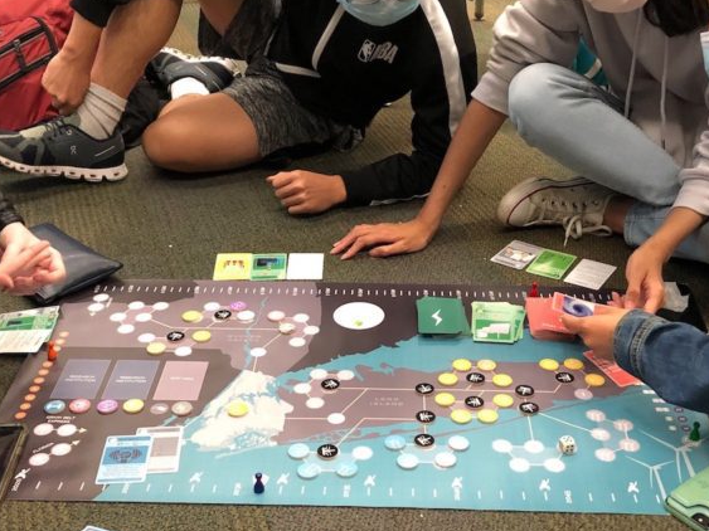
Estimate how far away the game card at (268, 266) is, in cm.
151.1
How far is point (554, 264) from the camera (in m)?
1.563
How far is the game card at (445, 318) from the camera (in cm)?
135.7
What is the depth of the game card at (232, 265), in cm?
151.8
